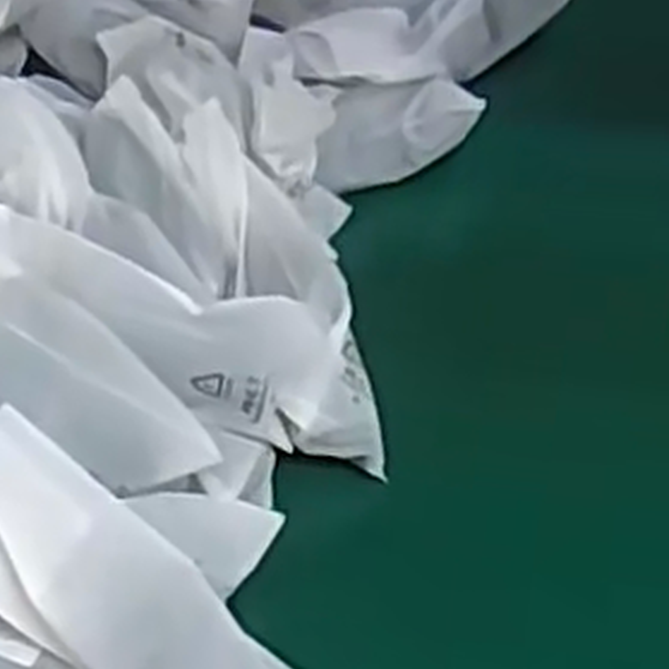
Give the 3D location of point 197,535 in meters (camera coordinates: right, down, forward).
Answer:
(-0.043, 0.063, 0.432)

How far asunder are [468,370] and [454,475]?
4.7 centimetres

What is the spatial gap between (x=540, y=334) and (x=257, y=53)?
0.503 feet

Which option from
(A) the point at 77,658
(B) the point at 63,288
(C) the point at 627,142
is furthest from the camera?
(C) the point at 627,142

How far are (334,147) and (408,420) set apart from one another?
117 millimetres

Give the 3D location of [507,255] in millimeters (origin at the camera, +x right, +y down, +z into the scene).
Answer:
(67, -31, 557)

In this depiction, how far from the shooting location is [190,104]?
19.74 inches

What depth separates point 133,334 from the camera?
443 millimetres

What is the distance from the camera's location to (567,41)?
62.4 centimetres

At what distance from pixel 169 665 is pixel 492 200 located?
10.18 inches

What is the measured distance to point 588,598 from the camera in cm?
47.2

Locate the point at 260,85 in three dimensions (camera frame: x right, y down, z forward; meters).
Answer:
(-0.029, -0.095, 0.539)

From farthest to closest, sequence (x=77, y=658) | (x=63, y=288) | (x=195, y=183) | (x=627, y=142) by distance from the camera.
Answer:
(x=627, y=142) → (x=195, y=183) → (x=63, y=288) → (x=77, y=658)

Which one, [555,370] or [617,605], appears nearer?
[617,605]

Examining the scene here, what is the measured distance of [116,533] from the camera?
41.5cm

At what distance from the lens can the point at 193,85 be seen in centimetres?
50.5

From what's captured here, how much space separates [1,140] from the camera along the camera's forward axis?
479mm

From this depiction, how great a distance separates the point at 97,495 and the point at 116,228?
0.350 feet

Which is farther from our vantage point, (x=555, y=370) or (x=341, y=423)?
(x=555, y=370)

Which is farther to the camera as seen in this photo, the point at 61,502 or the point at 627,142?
the point at 627,142

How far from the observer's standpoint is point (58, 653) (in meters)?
0.401

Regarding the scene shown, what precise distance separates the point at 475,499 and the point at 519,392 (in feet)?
0.161

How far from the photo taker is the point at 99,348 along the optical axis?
43.8cm
